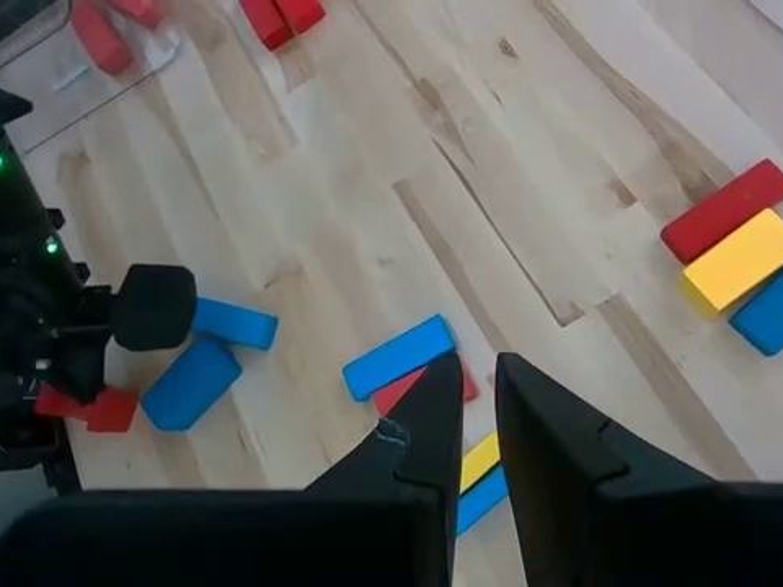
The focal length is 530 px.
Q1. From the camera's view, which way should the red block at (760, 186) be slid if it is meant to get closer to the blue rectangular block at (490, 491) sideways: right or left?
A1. Left.

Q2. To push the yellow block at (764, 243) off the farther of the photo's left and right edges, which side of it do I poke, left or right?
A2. Right.

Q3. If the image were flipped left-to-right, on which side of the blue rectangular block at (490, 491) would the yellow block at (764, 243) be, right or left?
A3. Left.

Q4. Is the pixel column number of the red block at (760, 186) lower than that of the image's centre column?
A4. No.

